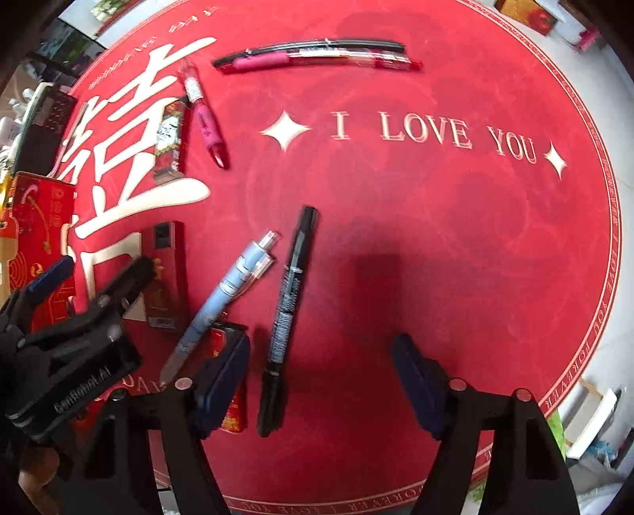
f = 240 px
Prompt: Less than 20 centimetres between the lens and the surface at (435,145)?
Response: yep

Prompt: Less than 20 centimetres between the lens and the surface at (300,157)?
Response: yep

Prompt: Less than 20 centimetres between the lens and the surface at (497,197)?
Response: yep

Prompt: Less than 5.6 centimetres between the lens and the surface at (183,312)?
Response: nope

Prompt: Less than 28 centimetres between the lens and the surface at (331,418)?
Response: yep

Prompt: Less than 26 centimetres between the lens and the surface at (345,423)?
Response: yep

